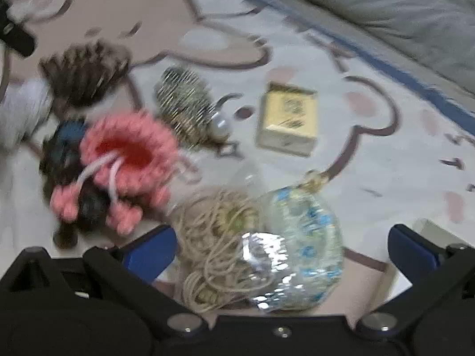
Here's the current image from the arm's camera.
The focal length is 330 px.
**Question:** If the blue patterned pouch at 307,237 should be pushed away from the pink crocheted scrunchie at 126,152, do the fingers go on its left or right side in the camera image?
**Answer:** left

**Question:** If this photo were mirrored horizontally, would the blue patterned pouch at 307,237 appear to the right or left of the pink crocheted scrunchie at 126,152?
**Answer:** left

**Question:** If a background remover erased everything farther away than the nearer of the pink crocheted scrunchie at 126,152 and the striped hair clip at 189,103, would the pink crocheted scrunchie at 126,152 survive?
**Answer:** yes

